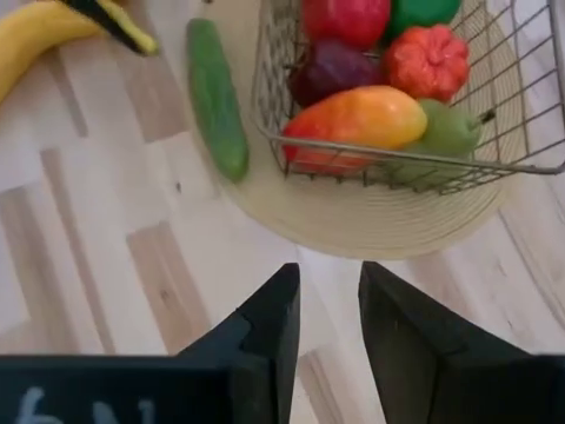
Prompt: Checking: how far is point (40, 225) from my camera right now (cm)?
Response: 33.4 cm

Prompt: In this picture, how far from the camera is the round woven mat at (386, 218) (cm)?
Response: 36.6 cm

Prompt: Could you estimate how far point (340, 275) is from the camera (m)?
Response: 0.347 m

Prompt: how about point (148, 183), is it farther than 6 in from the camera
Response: yep

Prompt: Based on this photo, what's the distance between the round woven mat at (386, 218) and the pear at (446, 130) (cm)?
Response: 10.2 cm

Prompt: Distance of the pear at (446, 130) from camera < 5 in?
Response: nope

